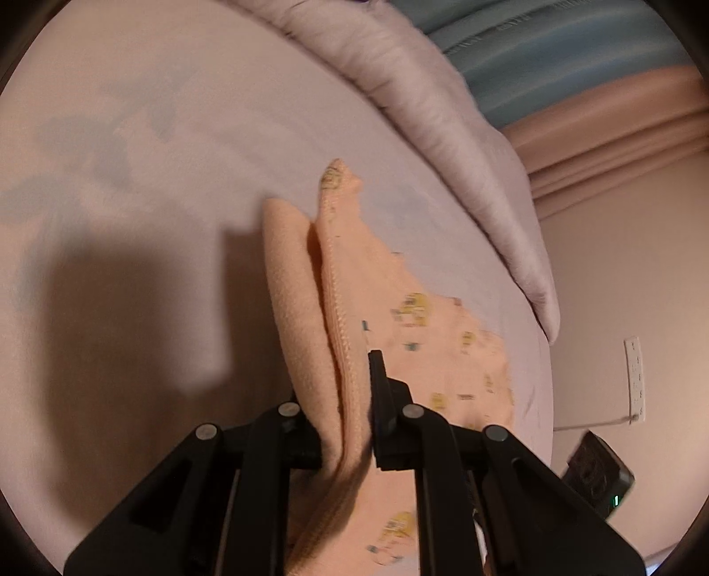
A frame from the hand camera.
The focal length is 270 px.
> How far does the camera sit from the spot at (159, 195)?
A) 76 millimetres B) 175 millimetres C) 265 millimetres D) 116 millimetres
D
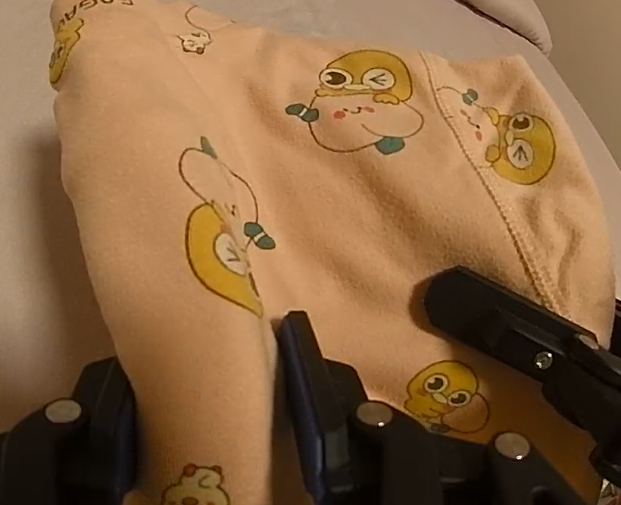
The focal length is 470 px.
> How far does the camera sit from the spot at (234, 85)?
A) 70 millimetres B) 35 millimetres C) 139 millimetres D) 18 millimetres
C
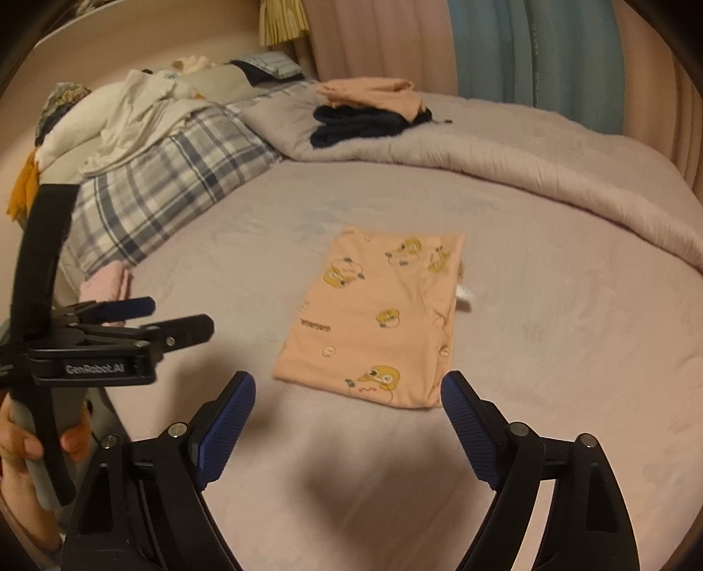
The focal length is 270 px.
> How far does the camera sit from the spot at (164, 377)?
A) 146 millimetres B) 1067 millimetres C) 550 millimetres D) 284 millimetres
D
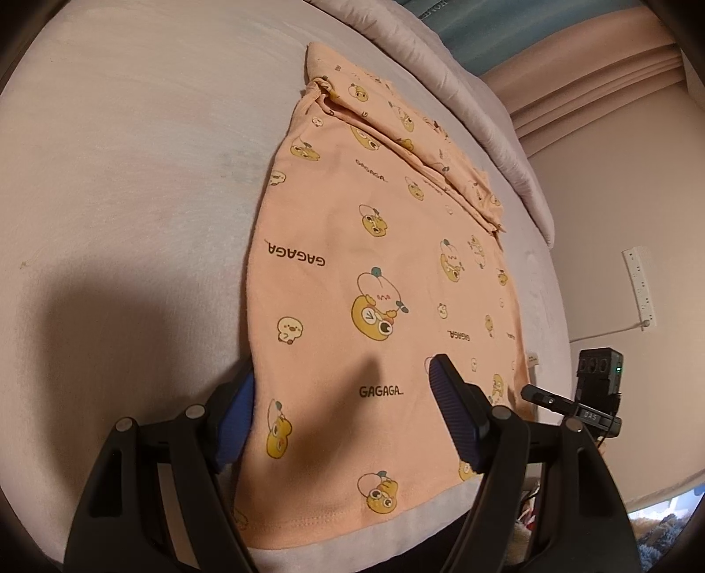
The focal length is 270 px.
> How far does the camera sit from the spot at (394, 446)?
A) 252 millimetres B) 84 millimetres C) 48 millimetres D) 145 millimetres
D
